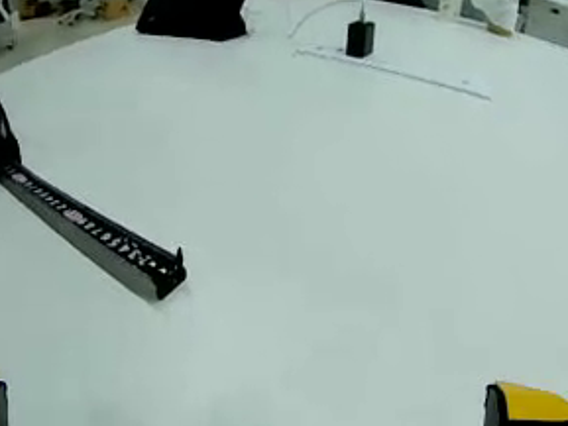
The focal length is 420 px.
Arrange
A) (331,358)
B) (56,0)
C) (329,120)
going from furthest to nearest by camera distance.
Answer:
(56,0) > (329,120) > (331,358)

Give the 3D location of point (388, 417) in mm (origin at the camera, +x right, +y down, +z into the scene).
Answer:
(51, 98, 178)

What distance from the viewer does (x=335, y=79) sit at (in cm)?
49.8

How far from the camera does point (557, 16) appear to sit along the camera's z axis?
193.2 centimetres

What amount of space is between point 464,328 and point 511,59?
617mm

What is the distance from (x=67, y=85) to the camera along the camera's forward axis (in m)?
0.49

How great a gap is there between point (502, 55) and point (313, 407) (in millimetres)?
701

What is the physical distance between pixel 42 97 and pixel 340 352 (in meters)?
0.48

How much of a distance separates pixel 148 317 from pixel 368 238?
0.15m

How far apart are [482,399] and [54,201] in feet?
1.03

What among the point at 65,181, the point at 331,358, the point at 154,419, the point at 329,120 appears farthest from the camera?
the point at 329,120

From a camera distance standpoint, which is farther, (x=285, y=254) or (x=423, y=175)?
(x=423, y=175)

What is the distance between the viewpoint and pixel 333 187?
0.32m

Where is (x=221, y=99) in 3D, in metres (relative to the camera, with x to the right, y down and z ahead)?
(-0.069, -0.126, 0.444)

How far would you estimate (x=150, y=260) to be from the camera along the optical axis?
236mm

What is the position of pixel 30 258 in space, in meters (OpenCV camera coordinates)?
(-0.172, 0.034, 0.247)

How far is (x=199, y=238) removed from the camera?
271 mm

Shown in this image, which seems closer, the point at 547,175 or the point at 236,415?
the point at 236,415

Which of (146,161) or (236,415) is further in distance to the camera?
(146,161)

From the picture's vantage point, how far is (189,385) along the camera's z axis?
18.9 centimetres

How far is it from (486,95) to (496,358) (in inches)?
15.45

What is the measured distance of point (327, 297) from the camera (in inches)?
9.34

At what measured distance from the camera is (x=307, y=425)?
17.6 cm
